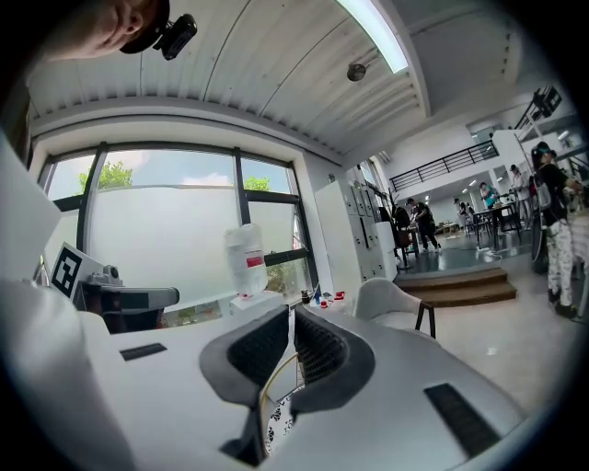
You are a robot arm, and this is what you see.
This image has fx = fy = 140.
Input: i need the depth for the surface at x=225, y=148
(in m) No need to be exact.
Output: Around 1.5 metres.
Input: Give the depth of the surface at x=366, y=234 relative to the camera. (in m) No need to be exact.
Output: Around 1.7 metres.
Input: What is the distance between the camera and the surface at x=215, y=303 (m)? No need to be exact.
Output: Around 1.2 metres.
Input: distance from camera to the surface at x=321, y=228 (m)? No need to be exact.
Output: Around 1.8 metres.
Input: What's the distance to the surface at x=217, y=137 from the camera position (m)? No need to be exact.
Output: Around 1.3 metres.
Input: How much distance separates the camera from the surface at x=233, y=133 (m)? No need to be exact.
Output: Around 1.3 metres.
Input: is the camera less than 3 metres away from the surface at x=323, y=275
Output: Yes.
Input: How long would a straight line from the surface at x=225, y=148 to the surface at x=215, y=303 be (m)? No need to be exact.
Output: Around 1.8 metres.
